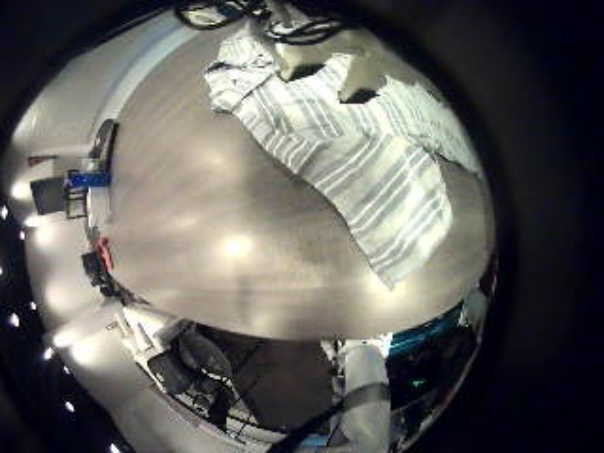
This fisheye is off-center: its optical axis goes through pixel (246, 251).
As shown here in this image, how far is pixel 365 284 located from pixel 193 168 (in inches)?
13.11

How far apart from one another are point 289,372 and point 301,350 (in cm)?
44.7

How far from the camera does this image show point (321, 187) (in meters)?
0.145

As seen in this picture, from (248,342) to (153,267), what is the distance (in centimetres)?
139.8

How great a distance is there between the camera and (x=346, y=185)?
0.434ft

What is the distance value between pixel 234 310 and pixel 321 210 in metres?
0.223

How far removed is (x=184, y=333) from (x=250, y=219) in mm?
1409

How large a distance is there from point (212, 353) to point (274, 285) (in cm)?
107.3

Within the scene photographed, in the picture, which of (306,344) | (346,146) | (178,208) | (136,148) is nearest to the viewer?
(346,146)

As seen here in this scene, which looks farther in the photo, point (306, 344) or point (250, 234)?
point (306, 344)

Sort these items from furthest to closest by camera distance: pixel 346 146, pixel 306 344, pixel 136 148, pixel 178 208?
pixel 306 344 → pixel 136 148 → pixel 178 208 → pixel 346 146

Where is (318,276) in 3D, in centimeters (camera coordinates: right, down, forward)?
(9.8, 3.4, 17.7)

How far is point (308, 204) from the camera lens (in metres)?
0.164

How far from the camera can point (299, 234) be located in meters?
0.178

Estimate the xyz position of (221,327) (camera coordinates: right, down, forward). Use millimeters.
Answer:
(-53, 168, 285)

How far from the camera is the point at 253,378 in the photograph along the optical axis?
1.506 metres

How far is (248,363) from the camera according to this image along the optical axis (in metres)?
1.468

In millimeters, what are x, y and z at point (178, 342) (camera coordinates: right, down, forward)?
(-621, 843, 1079)

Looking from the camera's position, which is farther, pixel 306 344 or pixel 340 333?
pixel 306 344

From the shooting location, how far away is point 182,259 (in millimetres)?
292

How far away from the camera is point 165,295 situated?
36.7cm

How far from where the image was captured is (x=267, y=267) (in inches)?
8.21

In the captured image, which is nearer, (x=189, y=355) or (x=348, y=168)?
(x=348, y=168)
